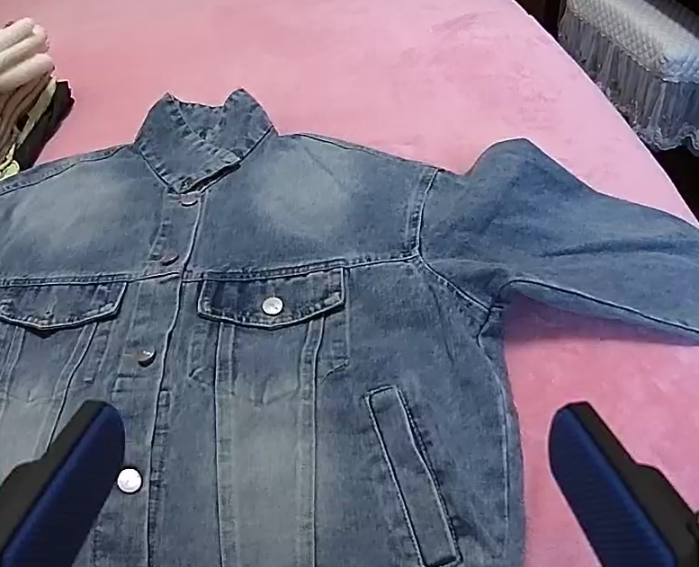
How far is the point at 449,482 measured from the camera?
1.098 ft

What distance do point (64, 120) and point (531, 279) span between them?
27.33 inches

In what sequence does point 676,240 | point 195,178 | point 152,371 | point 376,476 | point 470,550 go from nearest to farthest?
point 470,550 < point 376,476 < point 152,371 < point 676,240 < point 195,178

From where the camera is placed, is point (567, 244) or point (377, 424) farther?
point (567, 244)

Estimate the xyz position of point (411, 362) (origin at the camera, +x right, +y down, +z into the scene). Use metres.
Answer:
(0.045, 0.058, 0.397)

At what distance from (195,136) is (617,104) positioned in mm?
1260

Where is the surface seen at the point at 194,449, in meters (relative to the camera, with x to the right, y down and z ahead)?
(-0.106, 0.116, 0.357)

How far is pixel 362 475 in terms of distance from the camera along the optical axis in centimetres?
35.0

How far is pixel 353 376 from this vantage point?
0.394m

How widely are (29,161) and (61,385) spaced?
391mm

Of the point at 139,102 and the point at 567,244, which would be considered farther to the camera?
the point at 139,102

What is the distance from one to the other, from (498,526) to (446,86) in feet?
1.897

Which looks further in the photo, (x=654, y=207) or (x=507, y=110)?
(x=507, y=110)

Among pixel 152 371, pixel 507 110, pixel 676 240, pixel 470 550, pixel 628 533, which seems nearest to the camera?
pixel 628 533

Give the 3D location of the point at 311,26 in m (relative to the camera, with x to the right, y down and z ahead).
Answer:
(-0.066, -0.458, 0.904)

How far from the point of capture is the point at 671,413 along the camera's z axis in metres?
0.357

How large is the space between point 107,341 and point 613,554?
42.1cm

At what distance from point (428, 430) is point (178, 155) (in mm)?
436

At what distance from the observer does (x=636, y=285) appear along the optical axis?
0.445 metres

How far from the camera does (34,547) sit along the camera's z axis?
7.6 cm

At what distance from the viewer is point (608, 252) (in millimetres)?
480

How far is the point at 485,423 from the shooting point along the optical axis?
0.355 m

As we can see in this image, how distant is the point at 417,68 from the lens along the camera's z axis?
2.467 feet
